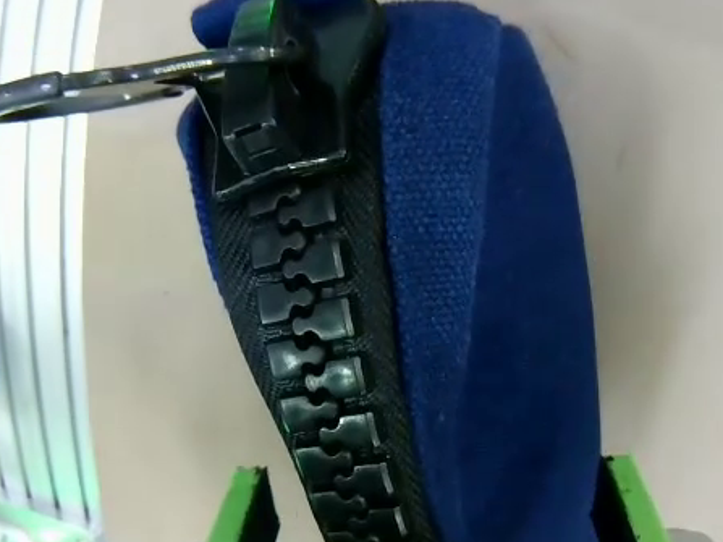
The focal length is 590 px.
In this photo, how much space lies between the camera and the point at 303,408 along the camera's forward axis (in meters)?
0.083

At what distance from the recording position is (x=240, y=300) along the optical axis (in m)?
0.085

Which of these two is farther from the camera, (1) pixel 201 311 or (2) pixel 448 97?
(1) pixel 201 311

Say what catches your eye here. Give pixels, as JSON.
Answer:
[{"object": "case", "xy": [479, 332]}]

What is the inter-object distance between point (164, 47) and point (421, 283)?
124 mm

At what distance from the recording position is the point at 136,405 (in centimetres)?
19.9

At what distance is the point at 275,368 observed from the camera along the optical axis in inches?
3.28

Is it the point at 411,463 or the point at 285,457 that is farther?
the point at 285,457

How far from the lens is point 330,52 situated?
8.7 centimetres

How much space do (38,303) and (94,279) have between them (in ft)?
0.701

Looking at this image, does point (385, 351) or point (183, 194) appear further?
point (183, 194)

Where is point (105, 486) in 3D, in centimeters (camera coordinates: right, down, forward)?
(-10.5, 8.4, 21.4)

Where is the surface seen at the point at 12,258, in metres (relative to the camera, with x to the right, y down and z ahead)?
(-0.233, -0.014, 0.348)

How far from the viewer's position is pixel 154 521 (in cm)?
21.6

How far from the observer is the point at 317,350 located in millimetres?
82

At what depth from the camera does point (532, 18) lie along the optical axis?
0.145 metres

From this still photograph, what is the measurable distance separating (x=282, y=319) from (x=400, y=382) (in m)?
0.019

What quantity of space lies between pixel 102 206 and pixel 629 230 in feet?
0.529
